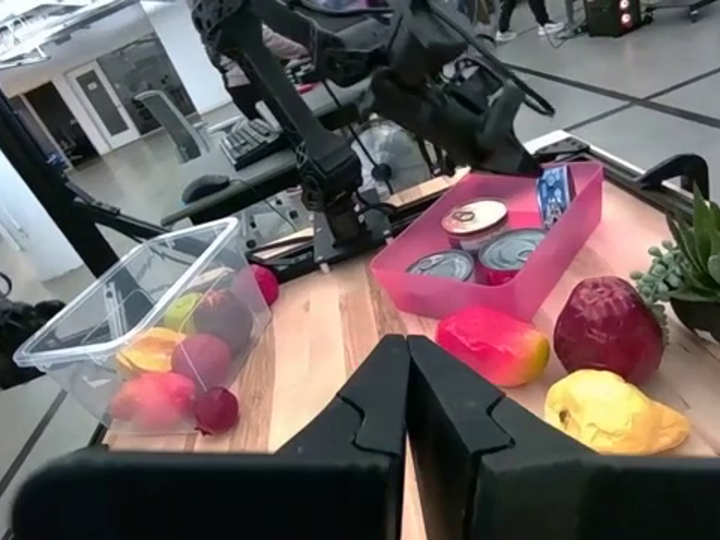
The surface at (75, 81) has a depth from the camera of 182.0 inches.
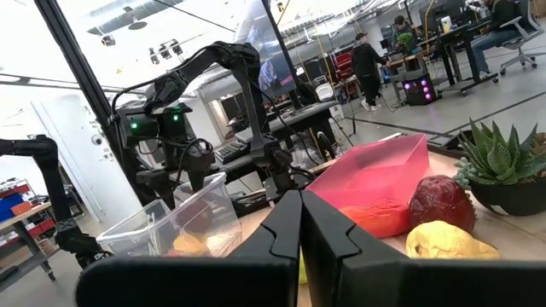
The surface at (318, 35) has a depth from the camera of 184.9 inches.
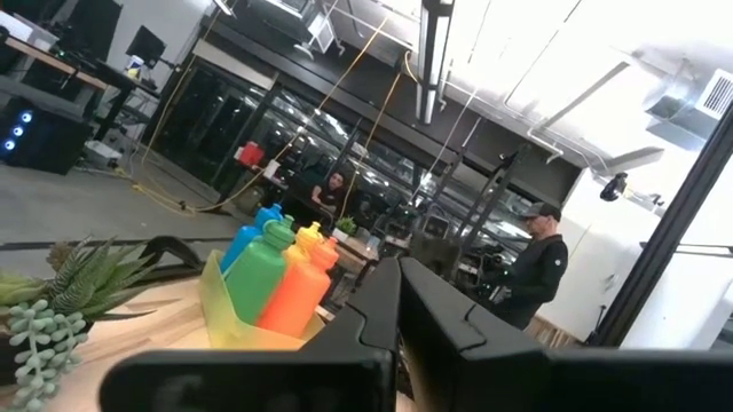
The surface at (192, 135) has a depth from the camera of 206.2 inches.
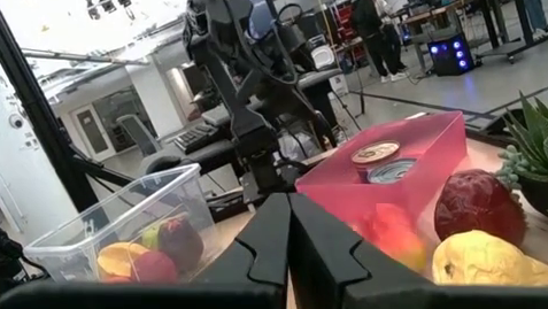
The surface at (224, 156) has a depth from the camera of 46.1 inches.
